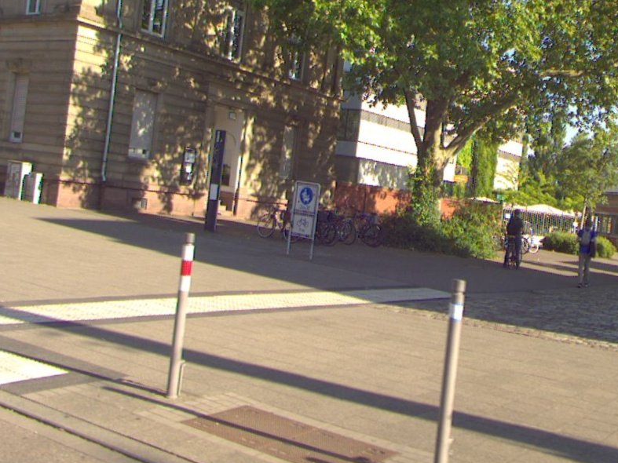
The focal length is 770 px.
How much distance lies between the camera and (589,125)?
34.6 m

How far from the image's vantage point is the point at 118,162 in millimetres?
24776

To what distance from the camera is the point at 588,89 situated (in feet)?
99.1

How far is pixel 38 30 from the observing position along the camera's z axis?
24.4m

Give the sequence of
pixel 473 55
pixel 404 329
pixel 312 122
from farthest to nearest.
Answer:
pixel 312 122
pixel 473 55
pixel 404 329

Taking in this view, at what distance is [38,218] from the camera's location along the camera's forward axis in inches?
760

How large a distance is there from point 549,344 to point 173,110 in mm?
19020

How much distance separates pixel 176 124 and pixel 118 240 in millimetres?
10168

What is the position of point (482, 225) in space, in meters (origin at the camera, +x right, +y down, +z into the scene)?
(6.50, -0.22, 28.44)

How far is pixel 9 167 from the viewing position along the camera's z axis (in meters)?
24.2

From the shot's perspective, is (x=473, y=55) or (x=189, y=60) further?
(x=189, y=60)

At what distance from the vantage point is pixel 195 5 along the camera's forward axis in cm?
2660

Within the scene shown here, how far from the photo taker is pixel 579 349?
30.2 feet

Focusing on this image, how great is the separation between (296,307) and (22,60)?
1756 centimetres

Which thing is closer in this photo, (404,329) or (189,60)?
(404,329)

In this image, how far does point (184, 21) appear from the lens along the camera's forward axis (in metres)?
26.3

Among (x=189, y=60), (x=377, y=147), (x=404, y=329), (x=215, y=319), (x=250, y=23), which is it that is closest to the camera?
(x=215, y=319)

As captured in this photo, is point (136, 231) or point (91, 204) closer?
point (136, 231)

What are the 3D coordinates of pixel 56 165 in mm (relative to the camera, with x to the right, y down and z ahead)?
(-7308, -1892, 23579)

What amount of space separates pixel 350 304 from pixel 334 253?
368 inches

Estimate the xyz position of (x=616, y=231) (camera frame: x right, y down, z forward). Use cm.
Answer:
(2052, 3, 4976)

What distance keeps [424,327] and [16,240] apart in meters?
8.47

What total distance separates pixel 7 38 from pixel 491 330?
67.4 feet
